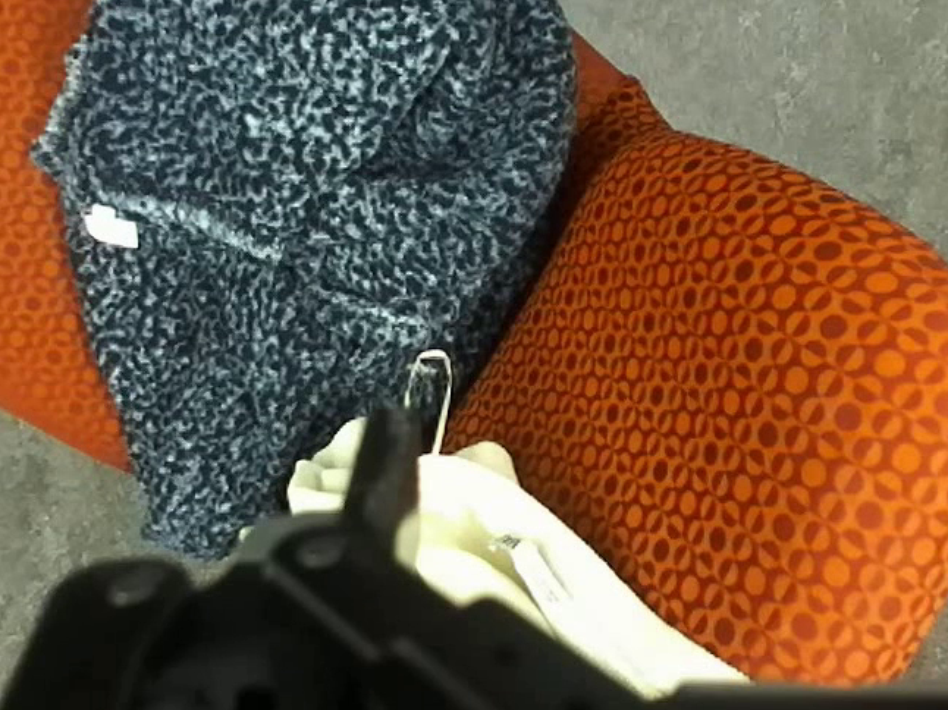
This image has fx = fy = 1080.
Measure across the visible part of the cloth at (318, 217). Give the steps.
Actual size: about 35.9 cm
Endpoints: (50, 117), (520, 293)
Size in the image = sqrt((520 - 50)^2 + (293 - 117)^2) = 502 px
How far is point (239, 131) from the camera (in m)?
0.699
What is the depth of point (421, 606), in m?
0.101
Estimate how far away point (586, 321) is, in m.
0.674
